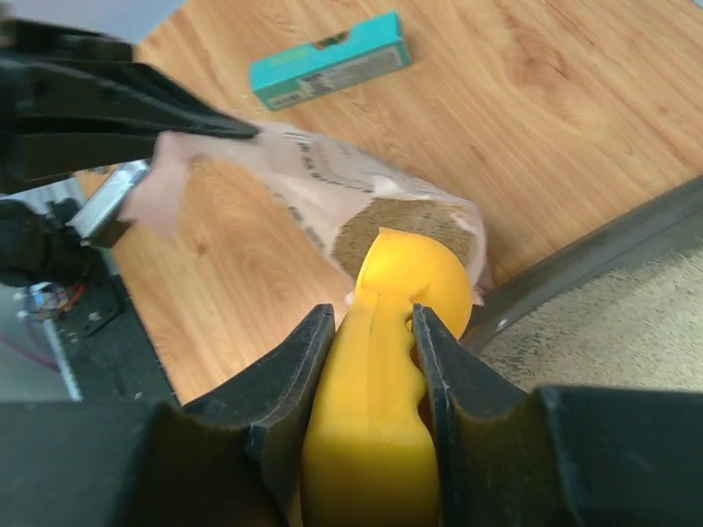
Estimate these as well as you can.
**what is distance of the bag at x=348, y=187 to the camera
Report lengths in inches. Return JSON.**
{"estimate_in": 11.1}

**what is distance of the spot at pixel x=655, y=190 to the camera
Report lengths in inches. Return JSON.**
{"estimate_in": 17.2}

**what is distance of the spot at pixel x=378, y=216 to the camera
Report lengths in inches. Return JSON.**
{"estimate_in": 10.9}

